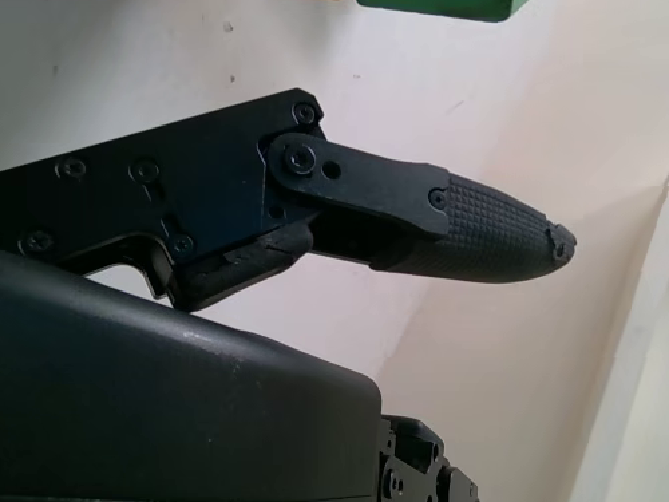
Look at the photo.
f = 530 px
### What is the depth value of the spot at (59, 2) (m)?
0.180 m from the camera.

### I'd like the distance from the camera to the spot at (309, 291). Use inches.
I'd estimate 17.3 in.

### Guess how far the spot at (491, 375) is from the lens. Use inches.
26.4 in.

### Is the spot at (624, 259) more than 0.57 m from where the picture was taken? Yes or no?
yes

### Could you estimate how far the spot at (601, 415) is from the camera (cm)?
The spot at (601, 415) sits about 53.3 cm away.

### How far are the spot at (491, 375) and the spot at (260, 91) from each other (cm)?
Around 51.3 cm.

